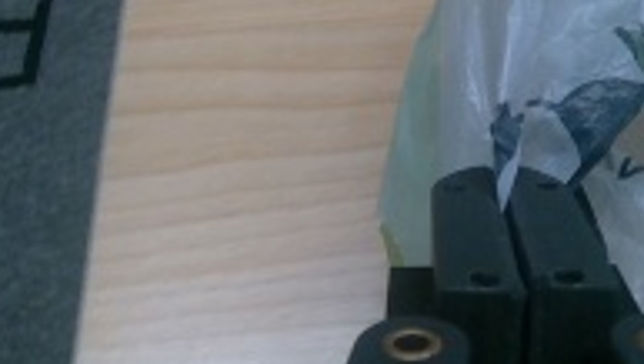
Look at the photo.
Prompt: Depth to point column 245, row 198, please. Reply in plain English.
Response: From the viewpoint of this photo, point column 245, row 198 is 18.8 centimetres away.

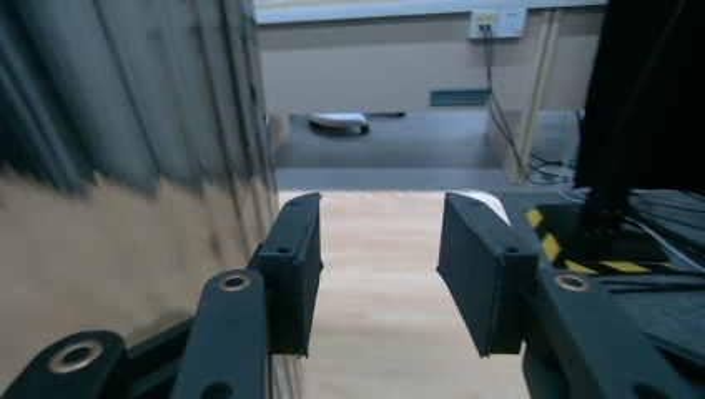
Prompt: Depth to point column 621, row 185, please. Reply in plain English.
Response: From the viewpoint of this photo, point column 621, row 185 is 109.6 centimetres away.

